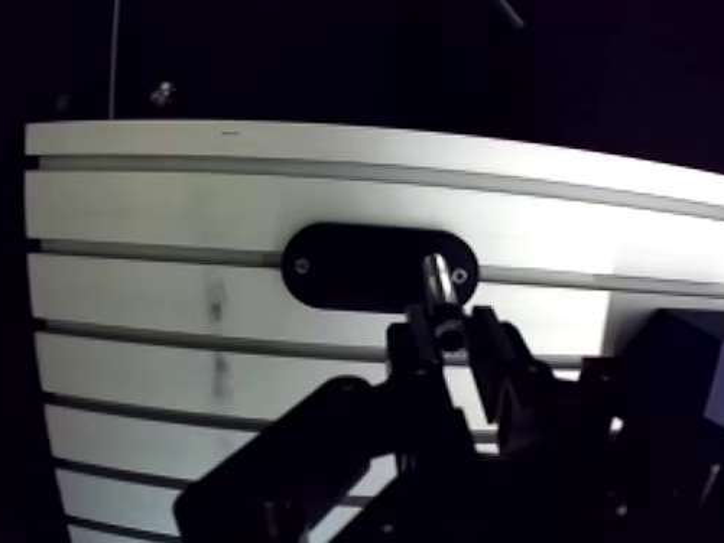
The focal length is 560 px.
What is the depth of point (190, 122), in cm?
28.2
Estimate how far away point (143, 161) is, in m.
0.291
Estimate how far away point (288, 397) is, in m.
0.315
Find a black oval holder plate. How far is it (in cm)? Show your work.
Pixel: (350, 263)
Edges: (282, 263), (477, 276)
Size in the image = √((477 - 282)² + (276 - 263)²) = 195 px
Real size ≈ 10.3 cm
Depth = focal length · real size / size in the image = 560 · 10.3 / 195 = 29.6 cm
